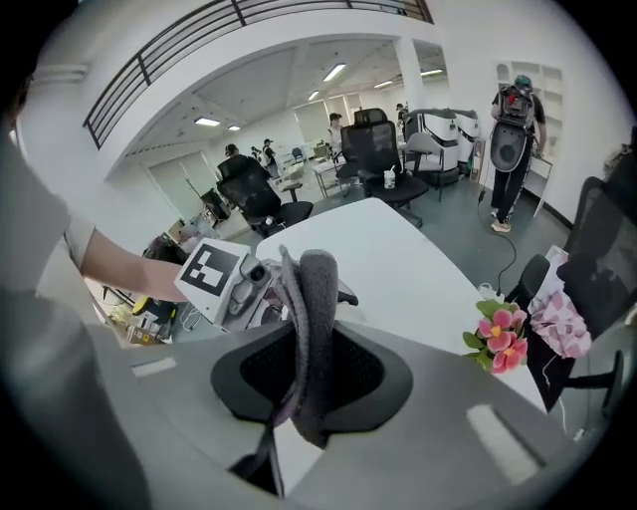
[request] What's the z-distance of the spot at (216, 236) from the camera in inches? Roughly is fine. Leave out the unit.
[reply] 126
[request] Let me check the distance from the spot at (396, 296) to the spot at (216, 213). (in inches) Roughly is fine. Leave out the unit.
[reply] 190
[request] Estimate the camera's range to the spot at (396, 296). (in inches) Roughly is fine. Leave out the unit.
[reply] 13
[request] Check which of the spot at (318, 337) and the spot at (440, 313) is farther from the camera.
[reply] spot at (440, 313)
[request] Please give distance of the spot at (216, 236) from the spot at (234, 345). (in inches) Roughly is fine. Leave out the unit.
[reply] 155
[request] If I'm looking through this camera, how far away is the spot at (340, 165) in inches? Roughly is fine. Leave out the unit.
[reply] 80
[request] Along the viewing direction, how far away is the spot at (216, 213) in inches? Roughly is fine. Leave out the unit.
[reply] 151
